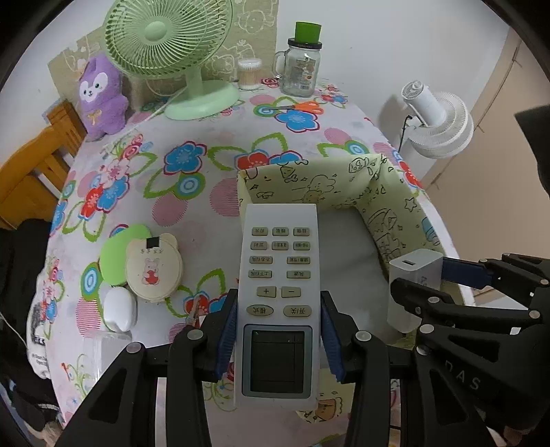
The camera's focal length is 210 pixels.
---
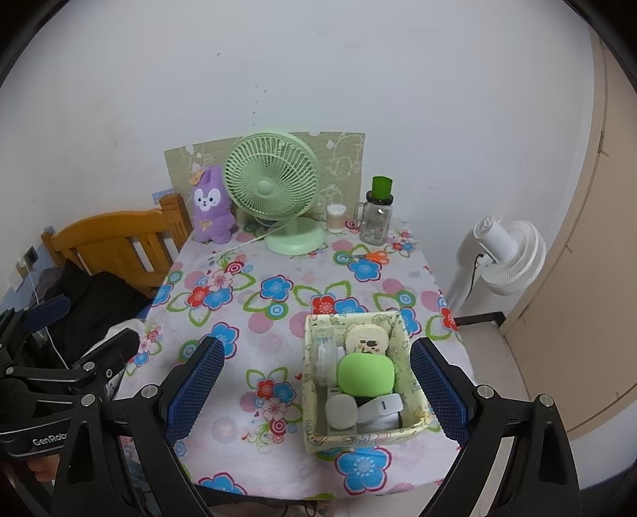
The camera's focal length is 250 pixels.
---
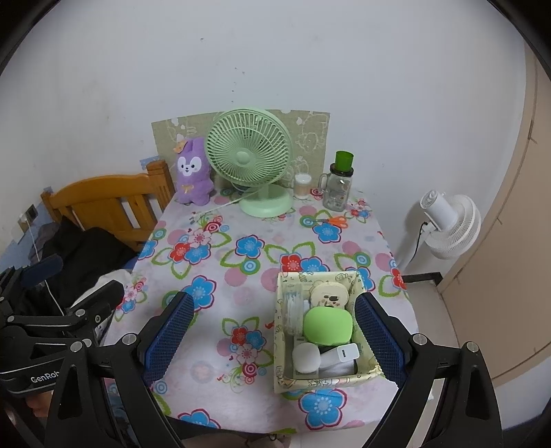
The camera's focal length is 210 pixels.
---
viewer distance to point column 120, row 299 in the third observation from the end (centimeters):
18.9
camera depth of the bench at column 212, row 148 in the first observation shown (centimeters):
31.3
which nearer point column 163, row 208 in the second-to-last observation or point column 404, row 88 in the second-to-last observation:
point column 404, row 88 in the second-to-last observation
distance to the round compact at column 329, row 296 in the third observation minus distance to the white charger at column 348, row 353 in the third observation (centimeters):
9.7
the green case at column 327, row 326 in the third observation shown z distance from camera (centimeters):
34.6
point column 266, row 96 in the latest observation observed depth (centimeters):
54.3
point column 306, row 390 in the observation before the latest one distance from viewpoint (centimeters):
29.1
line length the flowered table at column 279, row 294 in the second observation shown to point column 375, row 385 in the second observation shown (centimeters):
29.5
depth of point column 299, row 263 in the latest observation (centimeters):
51.3
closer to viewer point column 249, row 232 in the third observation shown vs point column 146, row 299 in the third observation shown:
point column 146, row 299 in the third observation shown
